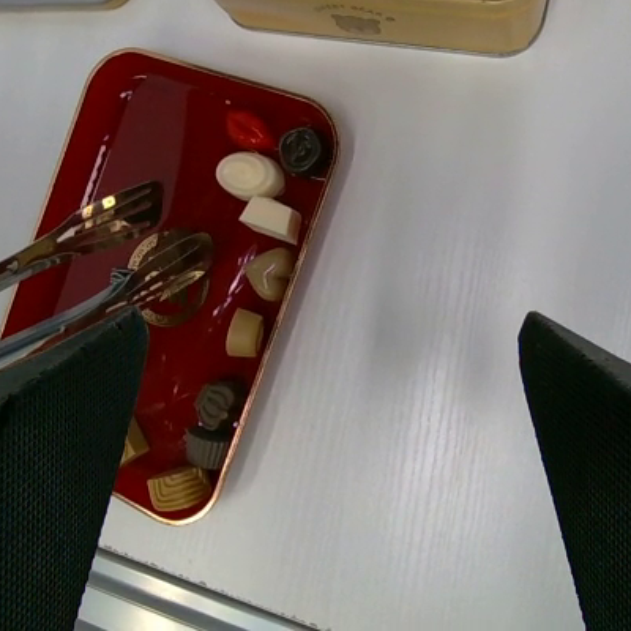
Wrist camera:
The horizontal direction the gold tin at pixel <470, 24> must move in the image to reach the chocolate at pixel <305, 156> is left.
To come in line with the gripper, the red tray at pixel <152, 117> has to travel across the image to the right.
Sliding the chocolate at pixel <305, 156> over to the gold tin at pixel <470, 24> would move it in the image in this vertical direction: up.
